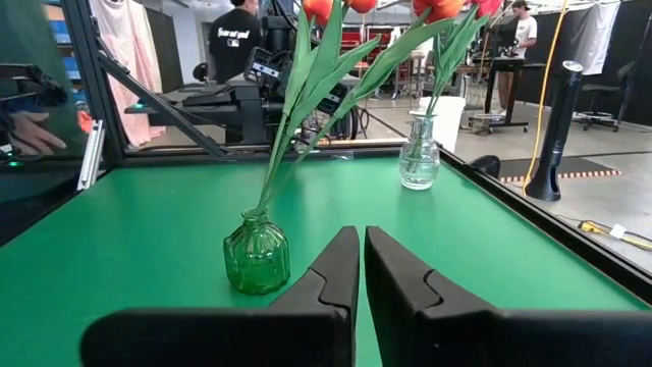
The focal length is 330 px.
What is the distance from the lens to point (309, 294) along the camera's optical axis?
63mm

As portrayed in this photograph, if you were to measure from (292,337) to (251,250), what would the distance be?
30.4cm

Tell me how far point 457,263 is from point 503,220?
0.150 m

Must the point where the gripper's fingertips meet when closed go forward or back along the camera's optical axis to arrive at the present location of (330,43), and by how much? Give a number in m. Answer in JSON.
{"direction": "forward", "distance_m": 0.135}

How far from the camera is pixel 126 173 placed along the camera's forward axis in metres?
0.672

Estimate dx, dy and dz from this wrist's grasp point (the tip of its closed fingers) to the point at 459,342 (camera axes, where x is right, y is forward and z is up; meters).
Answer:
(0.006, -0.067, -0.002)

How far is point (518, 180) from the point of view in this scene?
2.887 m

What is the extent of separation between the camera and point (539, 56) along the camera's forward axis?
4.776 metres

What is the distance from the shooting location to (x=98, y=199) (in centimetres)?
56.0

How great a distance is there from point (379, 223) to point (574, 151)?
14.080 ft

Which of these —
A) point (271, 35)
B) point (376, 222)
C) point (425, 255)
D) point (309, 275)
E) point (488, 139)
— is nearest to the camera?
point (309, 275)

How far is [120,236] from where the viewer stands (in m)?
0.447

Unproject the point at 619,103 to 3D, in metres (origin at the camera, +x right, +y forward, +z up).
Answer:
(4.203, 4.756, 1.207)

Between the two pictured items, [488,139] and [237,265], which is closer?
[237,265]

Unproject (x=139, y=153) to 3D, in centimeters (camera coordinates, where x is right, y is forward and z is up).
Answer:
(-43.6, 74.7, 7.5)

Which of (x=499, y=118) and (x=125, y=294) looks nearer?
(x=125, y=294)

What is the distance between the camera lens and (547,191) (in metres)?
2.584

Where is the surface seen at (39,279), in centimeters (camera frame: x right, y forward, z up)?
(-32.1, 36.0, -10.3)

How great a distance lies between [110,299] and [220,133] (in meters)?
0.866

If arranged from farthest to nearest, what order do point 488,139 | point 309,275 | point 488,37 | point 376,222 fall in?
point 488,37
point 488,139
point 376,222
point 309,275

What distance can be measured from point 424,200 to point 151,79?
406.2cm

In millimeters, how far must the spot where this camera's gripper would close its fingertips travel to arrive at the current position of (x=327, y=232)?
351

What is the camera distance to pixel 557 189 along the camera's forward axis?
263.0 cm

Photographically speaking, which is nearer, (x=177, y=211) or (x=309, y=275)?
(x=309, y=275)

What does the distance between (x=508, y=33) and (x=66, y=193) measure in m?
5.345

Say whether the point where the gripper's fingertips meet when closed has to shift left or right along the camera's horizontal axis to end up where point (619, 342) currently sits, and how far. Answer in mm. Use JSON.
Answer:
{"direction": "right", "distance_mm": 20}

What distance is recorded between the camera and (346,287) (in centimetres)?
6.6
